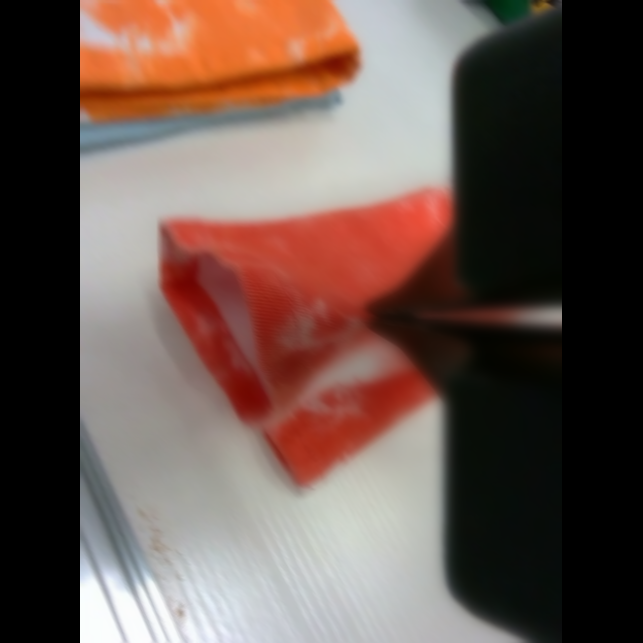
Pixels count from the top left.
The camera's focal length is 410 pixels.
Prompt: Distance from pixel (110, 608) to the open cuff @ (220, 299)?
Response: 6 inches.

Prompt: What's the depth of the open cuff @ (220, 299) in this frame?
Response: 9 inches.

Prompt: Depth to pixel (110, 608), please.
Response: 7 inches.

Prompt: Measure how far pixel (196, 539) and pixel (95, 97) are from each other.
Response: 10 inches.

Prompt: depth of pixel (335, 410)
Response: 9 inches.

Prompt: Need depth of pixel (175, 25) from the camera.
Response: 10 inches.

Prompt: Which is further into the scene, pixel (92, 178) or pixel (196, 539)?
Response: Pixel (92, 178).

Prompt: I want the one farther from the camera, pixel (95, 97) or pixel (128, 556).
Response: Pixel (95, 97).

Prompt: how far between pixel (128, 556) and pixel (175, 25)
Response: 12 inches.

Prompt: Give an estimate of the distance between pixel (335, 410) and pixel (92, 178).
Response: 8 inches.

